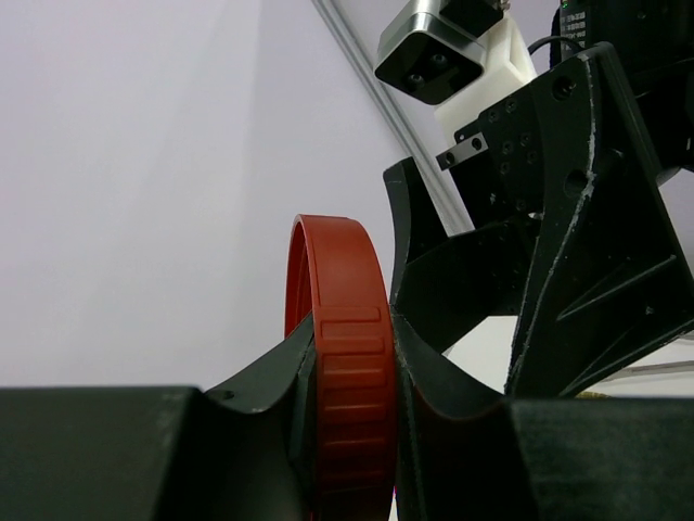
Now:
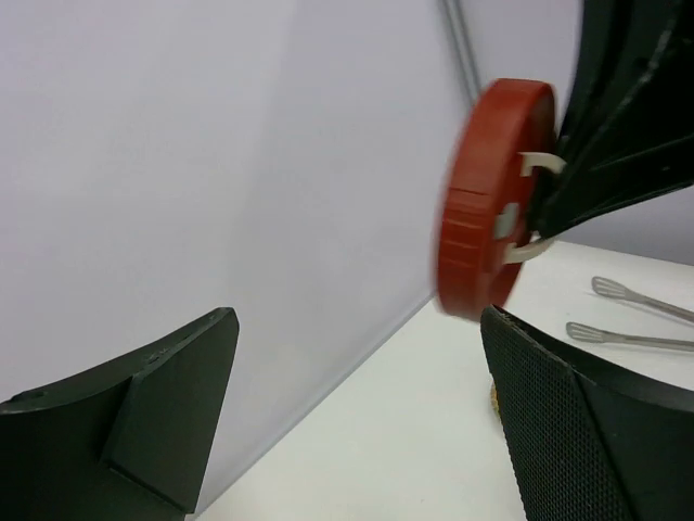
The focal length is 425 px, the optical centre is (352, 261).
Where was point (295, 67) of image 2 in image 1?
[260, 188]
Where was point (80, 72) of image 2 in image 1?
[67, 237]
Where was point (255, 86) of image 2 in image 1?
[226, 212]
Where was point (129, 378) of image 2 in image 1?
on the gripper
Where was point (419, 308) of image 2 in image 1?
hidden
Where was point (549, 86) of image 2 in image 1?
moved
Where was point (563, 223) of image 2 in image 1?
moved
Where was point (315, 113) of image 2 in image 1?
[285, 223]
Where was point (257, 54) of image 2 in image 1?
[223, 185]
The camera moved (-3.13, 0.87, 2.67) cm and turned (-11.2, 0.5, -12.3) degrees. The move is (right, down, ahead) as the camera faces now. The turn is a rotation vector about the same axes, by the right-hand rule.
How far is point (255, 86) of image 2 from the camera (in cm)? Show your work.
In image 1: (226, 212)
Lens distortion: small
Corrected for the turn = (226, 212) rotated by (11.2, -0.5, 12.3) degrees = (239, 97)
Disparity in x = 239 - 255 = -16 px
Pixels from centre = 239 - 352 = -113 px
Depth = (focal length × move right - pixels from centre × move ahead) / disparity = (425 × (-3.13) - (-113) × 2.67) / (-16) = (-1330.25 - (-301.71)) / (-16) = -1028.54 / (-16) = 64.3 cm
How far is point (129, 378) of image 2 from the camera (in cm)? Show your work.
In image 1: it moves with the camera, so can't triangulate
Estimated depth ≈ 8.4 cm
